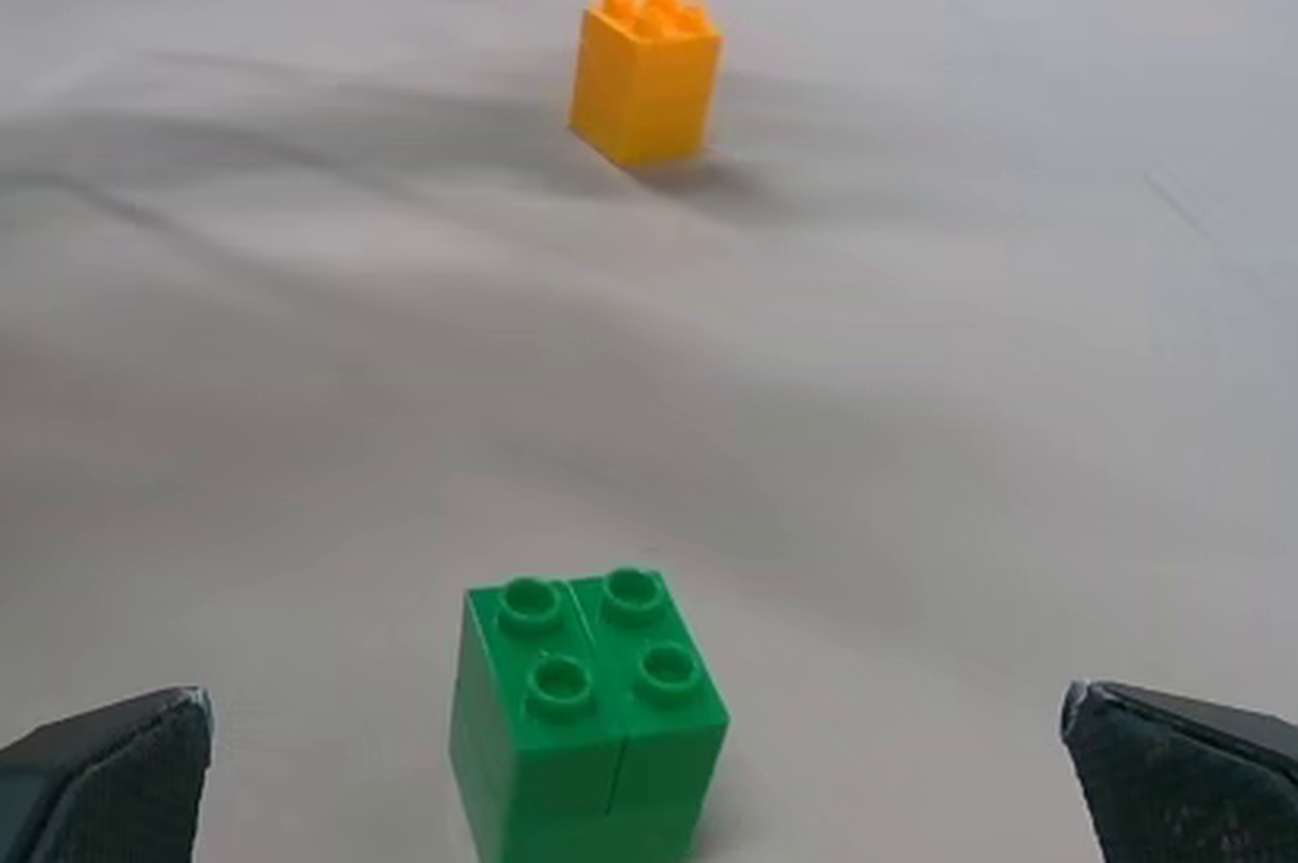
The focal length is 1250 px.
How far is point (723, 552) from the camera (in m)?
0.239
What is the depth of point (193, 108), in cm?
35.0
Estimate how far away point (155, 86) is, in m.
0.358
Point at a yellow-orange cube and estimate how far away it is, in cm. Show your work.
Position in the image: (647, 64)
Opposite edges: (577, 66), (711, 84)
Apparent size = √((711 - 577)² + (84 - 66)²) = 135 px
Physical size ≈ 3.8 cm
Depth = focal length · physical size / apparent size = 1250 · 3.8 / 135 = 35.2 cm
